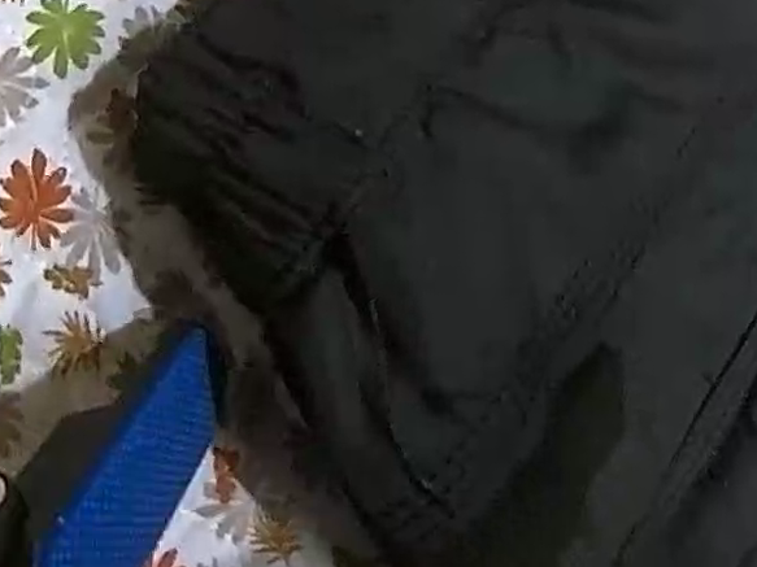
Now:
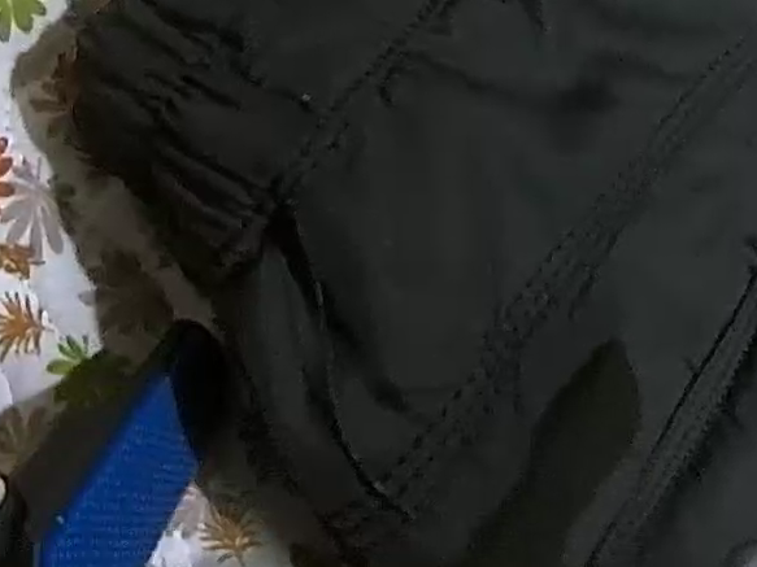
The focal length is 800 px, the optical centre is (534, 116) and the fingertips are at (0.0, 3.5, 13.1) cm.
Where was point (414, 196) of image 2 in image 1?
[454, 221]
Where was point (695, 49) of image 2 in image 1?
[709, 80]
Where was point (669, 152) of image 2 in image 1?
[685, 176]
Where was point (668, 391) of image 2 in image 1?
[687, 400]
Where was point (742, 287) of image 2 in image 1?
[756, 303]
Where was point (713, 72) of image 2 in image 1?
[726, 100]
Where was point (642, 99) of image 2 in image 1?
[659, 127]
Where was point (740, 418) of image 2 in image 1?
out of view
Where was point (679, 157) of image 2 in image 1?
[695, 181]
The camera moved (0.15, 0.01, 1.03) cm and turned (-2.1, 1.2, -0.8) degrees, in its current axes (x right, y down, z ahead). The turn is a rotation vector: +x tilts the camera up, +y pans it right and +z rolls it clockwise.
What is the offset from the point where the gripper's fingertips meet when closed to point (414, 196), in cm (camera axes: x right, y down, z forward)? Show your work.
Match in image 1: (454, 221)
Lens distortion: small
Without the rotation = (454, 221) rotated by (2.1, -1.2, 0.8) degrees = (436, 190)
Shift in x = 436 - 414 = 22 px
Pixels from centre = 436 - 534 = -98 px
Depth = (focal length · move right - pixels from centre · move ahead) / shift = (800 · 0.15 - (-98) · 1.03) / 22 = (120 - (-100.94)) / 22 = 220.94 / 22 = 10.0 cm
Right of the camera = (x - centre x) · depth / focal length = (414 - 534) · 10.0 / 800 = -1.5 cm
Down from the camera = (y - centre y) · depth / focal length = (196 - 116) · 10.0 / 800 = 1.0 cm
From the fingertips = (right, down, depth) - fingertips = (-1.5, 1.0, 10.0) - (0.0, 3.5, 13.1) = (-1.5, -2.5, -3.1) cm
Is that point where the fingertips would close? no
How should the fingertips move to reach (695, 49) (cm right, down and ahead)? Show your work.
Match in image 1: (709, 80)
Lens distortion: small
Without the rotation = (709, 80) rotated by (2.1, -1.2, 0.8) degrees = (693, 53)
Shift in y = 53 - 49 = 4 px, too small to triangulate
Depth ≈ 15.8 cm
Right of the camera = (x - centre x) · depth / focal length = (695 - 534) · 15.8 / 800 = 3.2 cm
Down from the camera = (y - centre y) · depth / focal length = (49 - 116) · 15.8 / 800 = -1.3 cm
From the fingertips = (right, down, depth) - fingertips = (3.2, -1.3, 15.8) - (0.0, 3.5, 13.1) = (3.2, -4.8, 2.7) cm
Is that point where the fingertips would close? no
